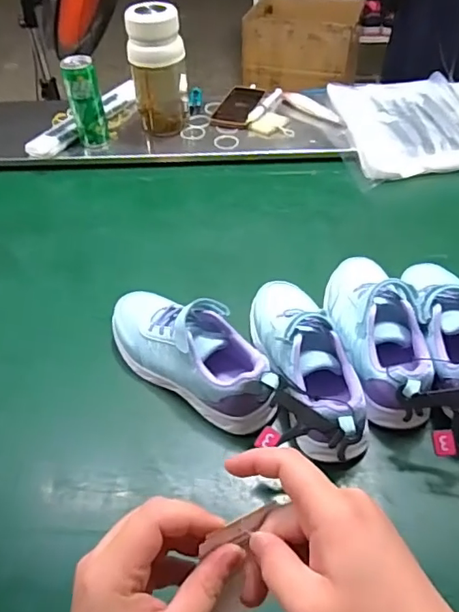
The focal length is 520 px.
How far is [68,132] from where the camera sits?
3.134 ft

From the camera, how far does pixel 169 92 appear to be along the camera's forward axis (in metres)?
0.928

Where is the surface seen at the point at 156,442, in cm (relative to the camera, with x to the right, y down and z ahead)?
(-8.0, 15.0, 56.7)

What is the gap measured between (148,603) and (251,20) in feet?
6.462

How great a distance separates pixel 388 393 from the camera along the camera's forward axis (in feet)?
1.732

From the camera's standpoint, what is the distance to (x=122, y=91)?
1063 millimetres

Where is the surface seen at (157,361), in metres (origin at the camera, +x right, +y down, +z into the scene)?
(-0.081, 0.063, 0.582)

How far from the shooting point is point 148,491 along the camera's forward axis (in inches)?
20.36

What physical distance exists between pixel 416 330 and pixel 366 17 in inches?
76.85

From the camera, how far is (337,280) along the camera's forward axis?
0.660 meters

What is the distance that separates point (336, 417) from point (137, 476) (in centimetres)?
21.3

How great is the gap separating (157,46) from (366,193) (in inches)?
16.79

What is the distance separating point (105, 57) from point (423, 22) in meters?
0.952

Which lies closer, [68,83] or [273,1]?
[68,83]

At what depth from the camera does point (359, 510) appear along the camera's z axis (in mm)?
239

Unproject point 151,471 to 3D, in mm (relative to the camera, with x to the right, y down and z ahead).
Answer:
(-81, 172, 538)

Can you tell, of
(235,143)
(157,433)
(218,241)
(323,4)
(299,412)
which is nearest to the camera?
(299,412)

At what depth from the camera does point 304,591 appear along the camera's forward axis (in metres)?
0.225

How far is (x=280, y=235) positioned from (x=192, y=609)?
0.620 meters

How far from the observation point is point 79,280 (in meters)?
0.762

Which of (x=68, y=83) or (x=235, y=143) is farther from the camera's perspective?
(x=235, y=143)

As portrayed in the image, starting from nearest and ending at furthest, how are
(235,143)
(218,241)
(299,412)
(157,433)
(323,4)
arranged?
(299,412) → (157,433) → (218,241) → (235,143) → (323,4)

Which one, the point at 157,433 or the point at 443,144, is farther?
the point at 443,144
